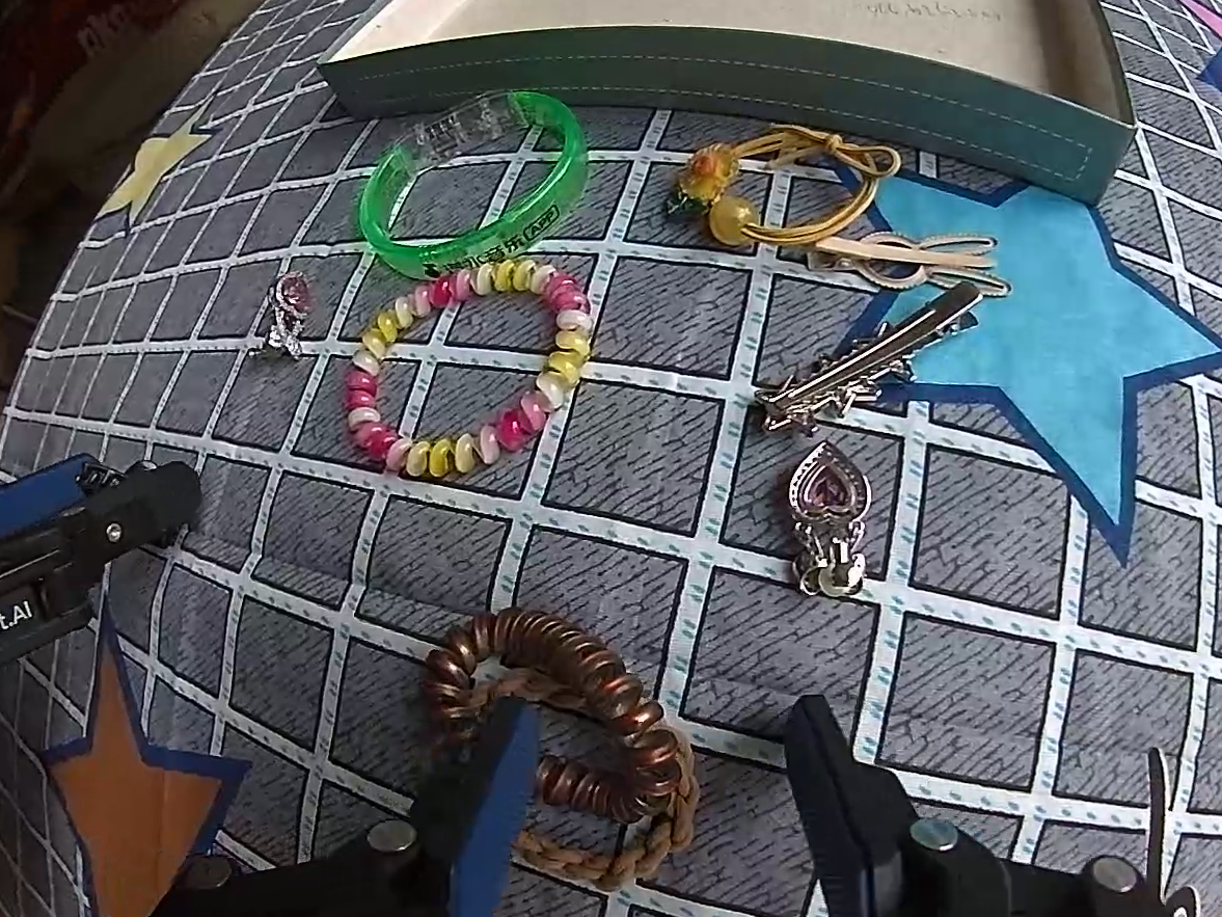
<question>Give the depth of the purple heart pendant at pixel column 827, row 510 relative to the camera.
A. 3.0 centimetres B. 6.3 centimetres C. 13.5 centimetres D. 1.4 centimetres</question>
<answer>C</answer>
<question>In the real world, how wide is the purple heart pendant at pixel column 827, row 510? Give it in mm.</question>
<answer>16 millimetres</answer>
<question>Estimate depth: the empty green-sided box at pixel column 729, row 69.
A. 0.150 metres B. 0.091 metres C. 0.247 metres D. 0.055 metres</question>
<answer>A</answer>
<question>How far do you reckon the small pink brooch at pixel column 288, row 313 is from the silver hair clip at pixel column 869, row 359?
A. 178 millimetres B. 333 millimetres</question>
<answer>A</answer>
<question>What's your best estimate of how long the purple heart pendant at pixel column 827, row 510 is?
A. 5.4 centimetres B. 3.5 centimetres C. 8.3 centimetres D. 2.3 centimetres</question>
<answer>B</answer>
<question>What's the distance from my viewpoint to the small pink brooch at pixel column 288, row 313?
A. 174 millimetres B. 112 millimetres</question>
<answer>A</answer>
